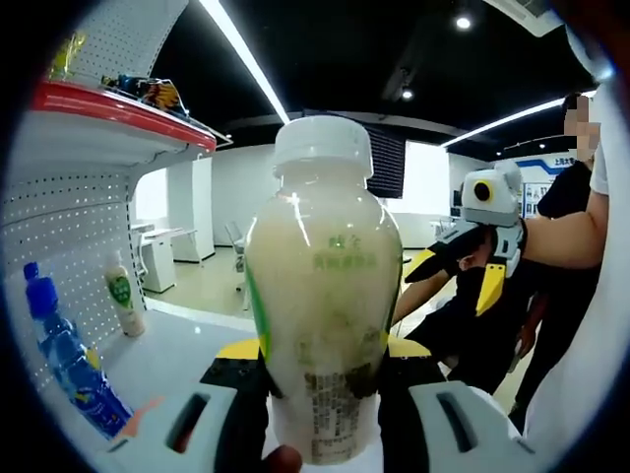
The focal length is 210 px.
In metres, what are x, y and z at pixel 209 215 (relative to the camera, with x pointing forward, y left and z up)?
(3.946, 2.403, 0.521)

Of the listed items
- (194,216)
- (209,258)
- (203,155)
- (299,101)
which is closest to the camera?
(203,155)

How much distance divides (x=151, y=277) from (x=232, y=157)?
10.989 feet

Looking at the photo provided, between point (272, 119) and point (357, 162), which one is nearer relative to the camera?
point (357, 162)

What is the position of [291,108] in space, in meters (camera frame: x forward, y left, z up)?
(3.224, 0.548, 2.385)

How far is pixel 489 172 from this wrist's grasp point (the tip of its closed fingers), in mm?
244

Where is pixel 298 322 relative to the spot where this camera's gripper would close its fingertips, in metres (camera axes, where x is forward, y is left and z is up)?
(-0.065, 0.004, 0.025)

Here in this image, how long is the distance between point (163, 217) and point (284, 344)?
493.8 centimetres

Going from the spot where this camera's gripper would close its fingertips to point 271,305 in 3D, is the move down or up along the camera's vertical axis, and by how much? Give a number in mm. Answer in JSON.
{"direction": "up", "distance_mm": 30}

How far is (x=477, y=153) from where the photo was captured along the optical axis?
3.99m

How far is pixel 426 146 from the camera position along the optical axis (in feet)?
13.50

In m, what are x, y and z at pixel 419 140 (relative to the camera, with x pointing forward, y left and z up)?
(4.049, -2.279, 2.309)

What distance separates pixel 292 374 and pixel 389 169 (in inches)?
42.29

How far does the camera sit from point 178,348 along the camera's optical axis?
0.910 feet

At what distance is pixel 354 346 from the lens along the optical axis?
61 millimetres

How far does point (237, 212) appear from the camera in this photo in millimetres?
4505

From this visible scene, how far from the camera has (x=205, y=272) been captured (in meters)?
3.19

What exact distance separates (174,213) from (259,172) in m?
2.10

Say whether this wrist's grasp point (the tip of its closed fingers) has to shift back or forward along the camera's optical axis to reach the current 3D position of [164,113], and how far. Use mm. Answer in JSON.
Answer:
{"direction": "forward", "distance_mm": 46}

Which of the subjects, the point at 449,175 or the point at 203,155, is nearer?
the point at 203,155

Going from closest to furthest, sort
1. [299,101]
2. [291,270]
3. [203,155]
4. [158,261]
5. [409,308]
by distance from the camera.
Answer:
[291,270], [203,155], [409,308], [158,261], [299,101]

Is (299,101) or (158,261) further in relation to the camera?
(299,101)

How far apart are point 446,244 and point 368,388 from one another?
20.1cm

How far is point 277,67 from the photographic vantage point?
2.04 m

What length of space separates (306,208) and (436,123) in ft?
14.44

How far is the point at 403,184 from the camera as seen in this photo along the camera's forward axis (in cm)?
106.2

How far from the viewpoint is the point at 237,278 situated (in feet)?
9.90
